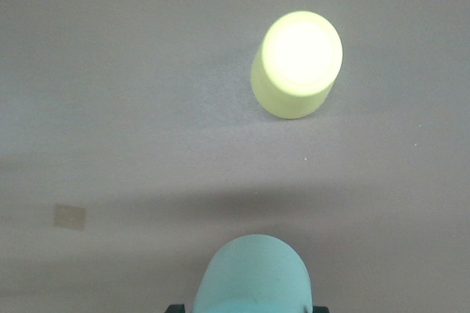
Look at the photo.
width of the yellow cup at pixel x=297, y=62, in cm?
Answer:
5.7
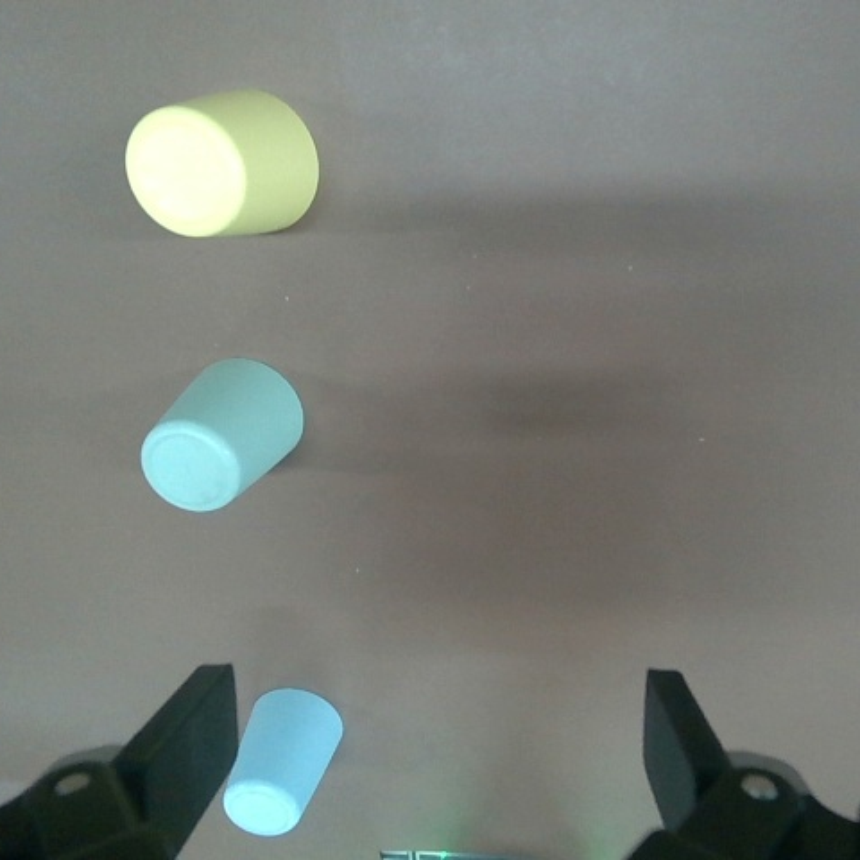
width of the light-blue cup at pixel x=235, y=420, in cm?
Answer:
6.5
